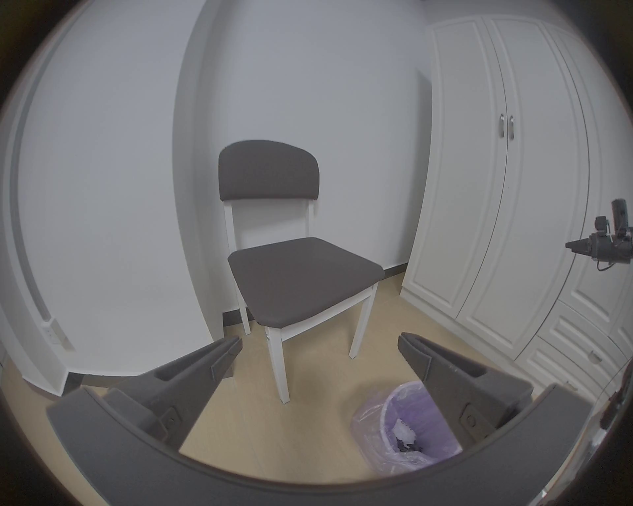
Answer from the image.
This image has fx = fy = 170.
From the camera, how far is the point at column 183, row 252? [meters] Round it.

About 0.33 m.

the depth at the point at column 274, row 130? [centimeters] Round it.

About 54 cm.

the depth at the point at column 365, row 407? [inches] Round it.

About 17 in.

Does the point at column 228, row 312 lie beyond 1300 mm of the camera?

No.

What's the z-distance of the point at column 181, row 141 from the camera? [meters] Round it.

About 0.30 m.

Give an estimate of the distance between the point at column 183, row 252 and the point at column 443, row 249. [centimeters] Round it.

About 106 cm.

